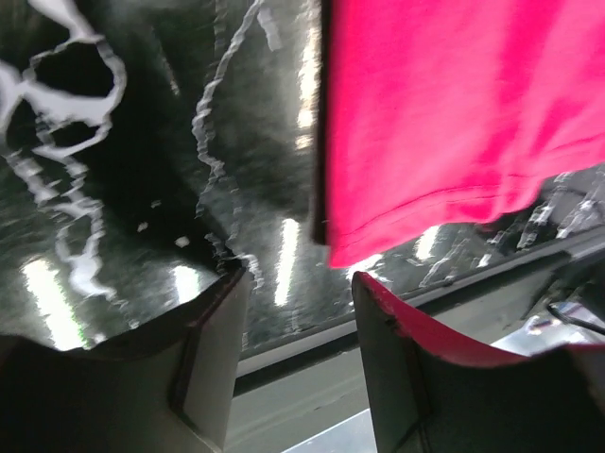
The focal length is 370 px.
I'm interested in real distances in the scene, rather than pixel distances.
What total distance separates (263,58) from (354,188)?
0.058 metres

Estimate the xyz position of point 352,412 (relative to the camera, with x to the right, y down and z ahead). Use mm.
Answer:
(43, 164, 328)

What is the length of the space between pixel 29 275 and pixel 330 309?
139mm

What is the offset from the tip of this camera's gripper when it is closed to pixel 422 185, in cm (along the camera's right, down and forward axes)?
(5.2, -3.8, 0.8)

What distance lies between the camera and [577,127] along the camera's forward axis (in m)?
0.187

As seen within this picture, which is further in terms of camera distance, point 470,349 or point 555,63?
point 555,63

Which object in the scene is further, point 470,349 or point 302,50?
point 302,50

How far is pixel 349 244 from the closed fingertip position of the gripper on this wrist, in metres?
0.026

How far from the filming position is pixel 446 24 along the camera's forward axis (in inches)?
4.49

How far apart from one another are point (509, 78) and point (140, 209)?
14.3cm

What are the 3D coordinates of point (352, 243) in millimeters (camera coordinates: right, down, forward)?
(20, 6, 156)

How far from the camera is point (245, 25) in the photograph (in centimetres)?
9.3

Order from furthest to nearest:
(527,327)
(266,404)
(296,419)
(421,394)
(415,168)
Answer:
1. (527,327)
2. (296,419)
3. (266,404)
4. (415,168)
5. (421,394)

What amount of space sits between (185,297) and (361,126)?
3.63 inches

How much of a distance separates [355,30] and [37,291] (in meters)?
0.122

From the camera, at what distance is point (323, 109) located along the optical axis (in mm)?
121

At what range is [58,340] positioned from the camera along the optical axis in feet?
0.416

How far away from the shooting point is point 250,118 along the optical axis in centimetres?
11.0

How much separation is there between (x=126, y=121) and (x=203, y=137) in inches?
0.83

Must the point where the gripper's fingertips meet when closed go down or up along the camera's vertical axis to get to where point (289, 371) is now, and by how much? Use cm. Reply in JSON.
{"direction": "down", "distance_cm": 6.8}

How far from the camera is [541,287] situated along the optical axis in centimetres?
37.2

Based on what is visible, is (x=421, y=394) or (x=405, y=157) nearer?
(x=421, y=394)

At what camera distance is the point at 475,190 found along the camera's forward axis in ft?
0.574

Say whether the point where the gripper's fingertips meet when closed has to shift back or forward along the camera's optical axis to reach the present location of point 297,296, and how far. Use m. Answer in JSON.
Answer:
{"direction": "forward", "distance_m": 0.031}

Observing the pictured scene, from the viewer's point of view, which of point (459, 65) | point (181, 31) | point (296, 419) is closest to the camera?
point (181, 31)

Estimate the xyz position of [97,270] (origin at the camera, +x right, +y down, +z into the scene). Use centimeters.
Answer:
(-6.6, 1.3, 11.7)

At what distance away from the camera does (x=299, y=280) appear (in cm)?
17.3
